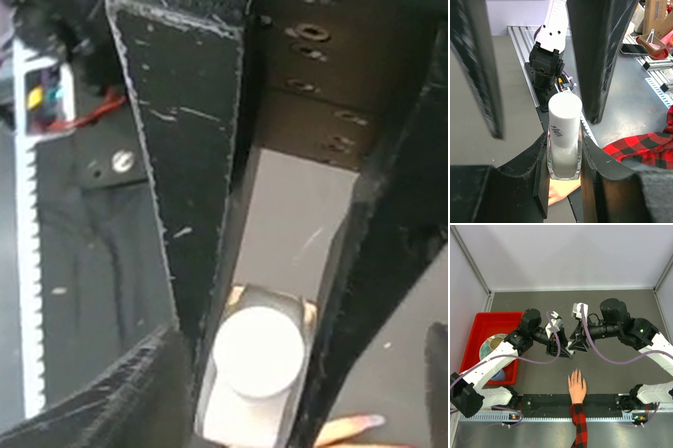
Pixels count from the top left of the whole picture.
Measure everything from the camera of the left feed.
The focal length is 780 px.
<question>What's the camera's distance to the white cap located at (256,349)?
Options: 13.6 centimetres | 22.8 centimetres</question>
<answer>13.6 centimetres</answer>
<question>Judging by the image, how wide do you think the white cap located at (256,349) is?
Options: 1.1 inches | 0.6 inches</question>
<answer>0.6 inches</answer>
